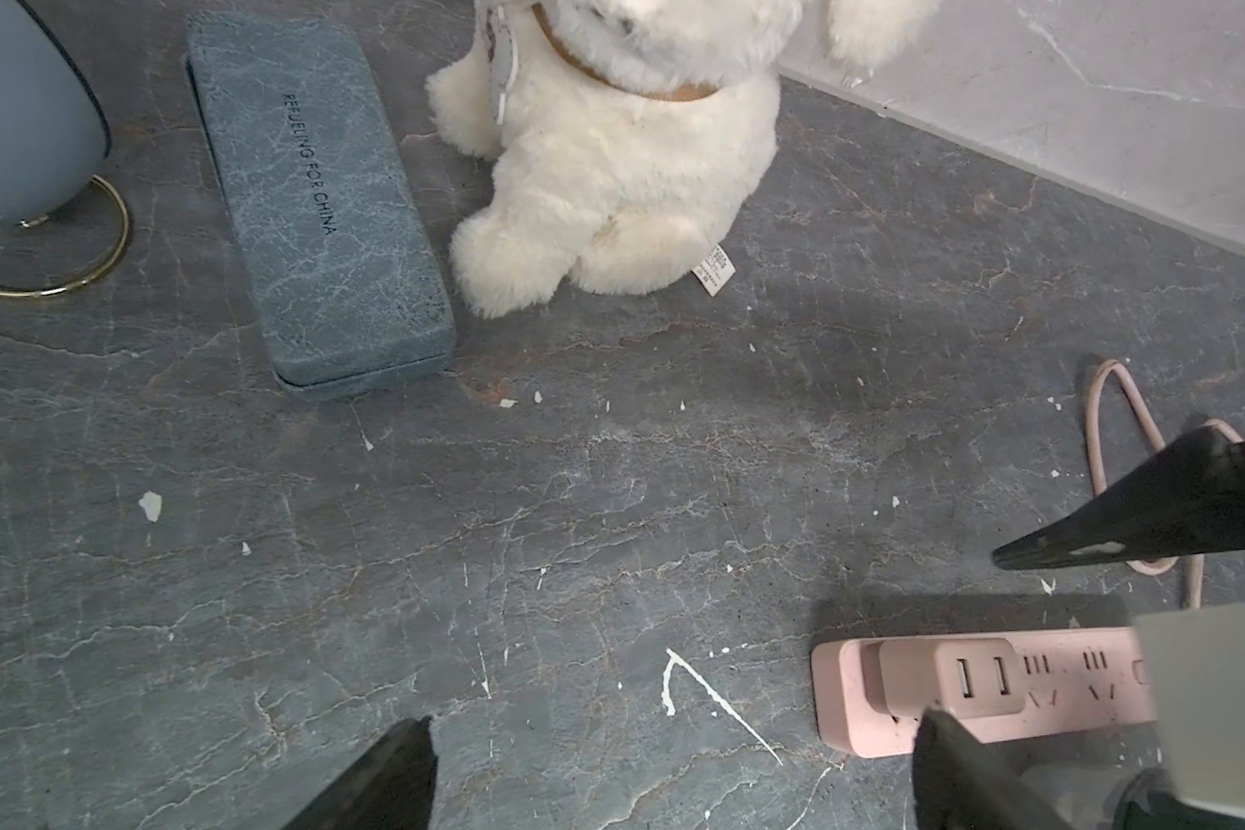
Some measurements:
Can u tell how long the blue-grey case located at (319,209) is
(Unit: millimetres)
Probably 161 mm.
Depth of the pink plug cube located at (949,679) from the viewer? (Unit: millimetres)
207 mm from the camera.
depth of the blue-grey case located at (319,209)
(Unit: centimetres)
It's 22.4 cm away.
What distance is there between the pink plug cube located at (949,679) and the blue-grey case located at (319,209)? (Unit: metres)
About 0.296 m, straight-line.
